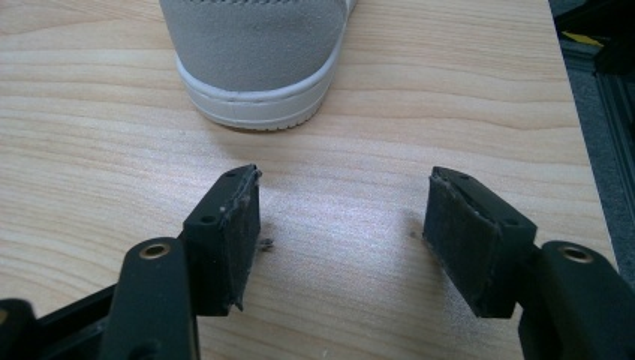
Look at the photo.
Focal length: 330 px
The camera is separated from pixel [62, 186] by 0.114 meters.
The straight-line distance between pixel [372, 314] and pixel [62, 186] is 0.114 meters.
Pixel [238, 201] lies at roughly 0.074 meters from the camera.
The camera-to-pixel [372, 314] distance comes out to 0.095 meters.
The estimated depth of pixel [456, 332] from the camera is 0.092 meters.
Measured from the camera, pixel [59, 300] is 0.095 meters away.
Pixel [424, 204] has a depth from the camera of 0.112 meters.
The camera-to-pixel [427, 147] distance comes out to 0.124 meters.
